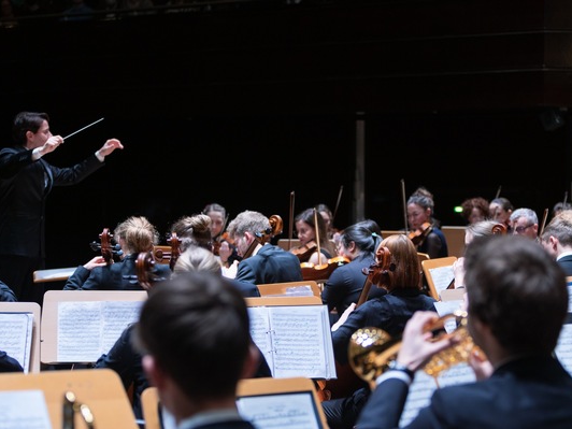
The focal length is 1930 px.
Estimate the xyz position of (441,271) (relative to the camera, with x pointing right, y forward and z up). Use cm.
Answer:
(93, 1157, -34)

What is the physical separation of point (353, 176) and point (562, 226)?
33.0 feet

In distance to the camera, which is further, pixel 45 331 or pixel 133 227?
pixel 133 227

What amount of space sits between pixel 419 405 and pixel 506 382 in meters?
2.06

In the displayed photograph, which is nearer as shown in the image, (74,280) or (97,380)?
(97,380)

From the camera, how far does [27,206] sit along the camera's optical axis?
1307 cm

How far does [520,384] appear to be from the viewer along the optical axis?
3.89 m

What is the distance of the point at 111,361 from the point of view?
7.29m

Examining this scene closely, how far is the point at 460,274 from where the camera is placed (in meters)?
9.98

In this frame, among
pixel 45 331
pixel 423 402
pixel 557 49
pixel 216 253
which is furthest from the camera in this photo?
pixel 557 49

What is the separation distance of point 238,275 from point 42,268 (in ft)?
7.25

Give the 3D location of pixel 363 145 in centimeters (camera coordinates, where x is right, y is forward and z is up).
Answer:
(86, 2115, 75)

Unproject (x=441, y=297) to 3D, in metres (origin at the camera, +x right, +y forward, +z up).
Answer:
(0.70, 8.65, -0.37)

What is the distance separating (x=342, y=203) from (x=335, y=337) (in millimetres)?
12958

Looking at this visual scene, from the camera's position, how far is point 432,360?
4.36 meters

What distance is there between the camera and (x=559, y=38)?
17.8 metres

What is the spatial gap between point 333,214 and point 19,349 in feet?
42.5

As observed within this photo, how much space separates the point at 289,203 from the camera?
22.1 metres

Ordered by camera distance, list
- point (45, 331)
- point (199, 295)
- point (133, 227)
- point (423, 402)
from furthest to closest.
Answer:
point (133, 227), point (45, 331), point (423, 402), point (199, 295)

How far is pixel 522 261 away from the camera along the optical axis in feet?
13.0

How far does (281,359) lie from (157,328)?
16.5ft

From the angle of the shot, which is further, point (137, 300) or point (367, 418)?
point (137, 300)

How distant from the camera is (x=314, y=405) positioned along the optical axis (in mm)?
5480
